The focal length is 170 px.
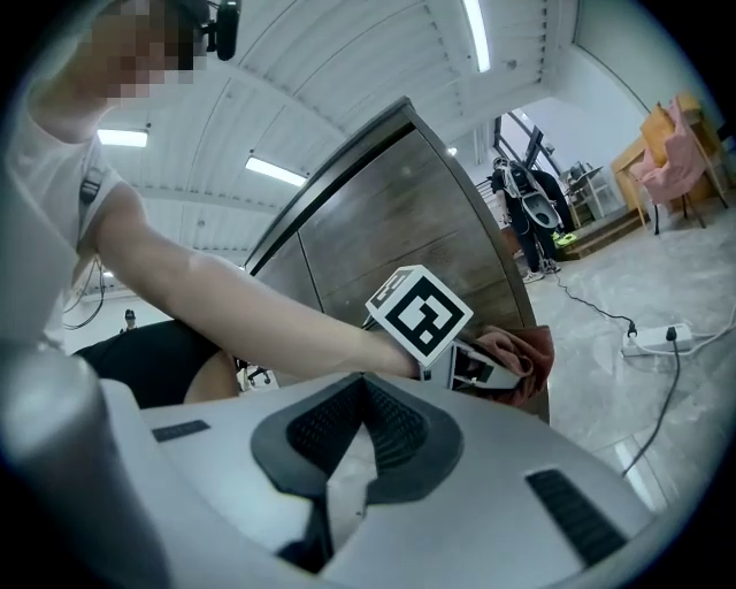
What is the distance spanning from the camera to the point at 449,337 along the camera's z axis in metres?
0.136

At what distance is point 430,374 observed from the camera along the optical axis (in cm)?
13.8

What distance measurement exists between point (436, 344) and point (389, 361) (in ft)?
0.146

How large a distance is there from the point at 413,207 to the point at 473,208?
0.318 ft

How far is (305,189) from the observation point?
0.405m

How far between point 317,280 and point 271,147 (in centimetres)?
270.4

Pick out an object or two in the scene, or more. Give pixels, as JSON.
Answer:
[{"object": "cloth", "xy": [524, 350]}]

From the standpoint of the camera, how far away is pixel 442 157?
9.16 inches

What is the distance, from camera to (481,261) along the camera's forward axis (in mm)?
227

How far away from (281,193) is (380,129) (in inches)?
129.04

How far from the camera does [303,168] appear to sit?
2.444 metres

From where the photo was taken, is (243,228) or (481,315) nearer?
(481,315)

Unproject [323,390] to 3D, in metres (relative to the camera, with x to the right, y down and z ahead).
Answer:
(-0.023, 0.054, 0.083)

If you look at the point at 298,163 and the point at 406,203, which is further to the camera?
the point at 298,163

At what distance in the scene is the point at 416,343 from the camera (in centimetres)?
13.9

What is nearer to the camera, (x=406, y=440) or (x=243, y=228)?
(x=406, y=440)

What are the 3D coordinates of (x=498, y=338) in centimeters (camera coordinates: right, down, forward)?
(14.7, 5.5, 16.2)

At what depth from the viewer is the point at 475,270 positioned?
23.3cm
